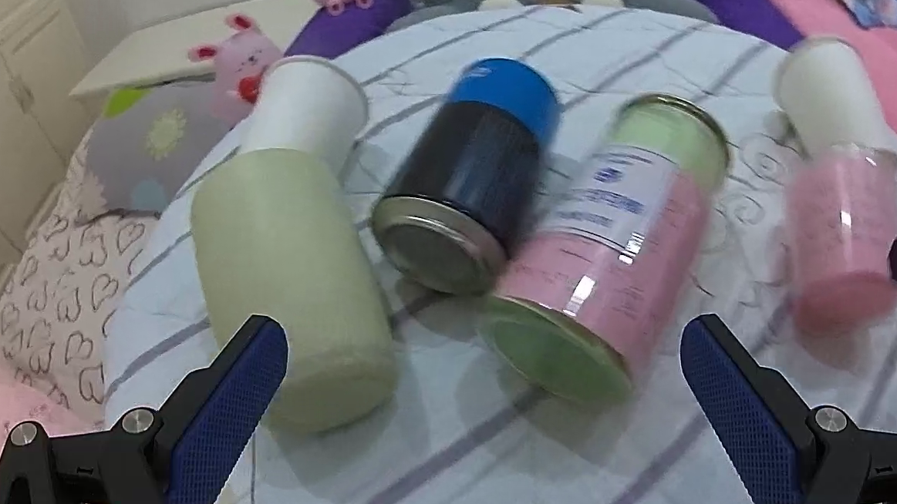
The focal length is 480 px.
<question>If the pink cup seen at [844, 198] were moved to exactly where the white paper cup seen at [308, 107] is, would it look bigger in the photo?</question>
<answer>no</answer>
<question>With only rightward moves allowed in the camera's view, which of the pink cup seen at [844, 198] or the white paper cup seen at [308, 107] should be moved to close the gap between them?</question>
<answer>the white paper cup</answer>
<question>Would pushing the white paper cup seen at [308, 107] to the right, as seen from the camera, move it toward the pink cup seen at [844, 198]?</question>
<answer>yes</answer>
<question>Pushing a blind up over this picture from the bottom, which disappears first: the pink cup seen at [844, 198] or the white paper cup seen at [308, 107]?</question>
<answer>the pink cup</answer>
